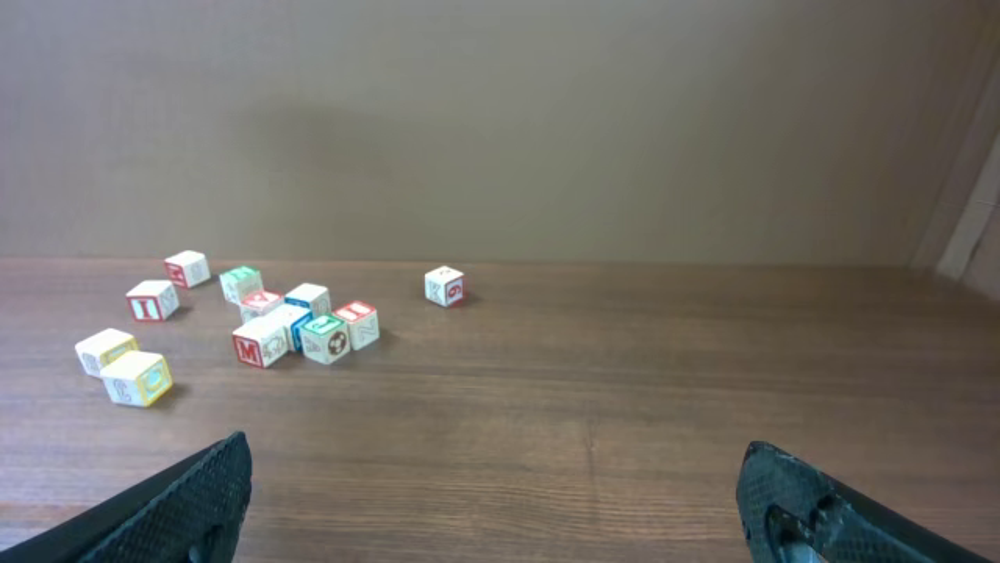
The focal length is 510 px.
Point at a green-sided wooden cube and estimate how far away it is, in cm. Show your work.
Position in the image: (324, 330)
Edge pixels: (321, 317), (330, 363)
Size in the image = sqrt((330 - 321)^2 + (363 - 317)^2) = 47 px
Actual size: about 4.0 cm
Depth = focal length * actual size / size in the image = 510 * 4.0 / 47 = 43.4 cm
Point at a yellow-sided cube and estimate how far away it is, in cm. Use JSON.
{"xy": [136, 377], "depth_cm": 37.4}
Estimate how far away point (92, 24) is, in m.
0.531
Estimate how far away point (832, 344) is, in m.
0.468
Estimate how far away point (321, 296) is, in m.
0.491
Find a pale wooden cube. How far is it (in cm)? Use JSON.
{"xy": [102, 349], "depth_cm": 40.4}
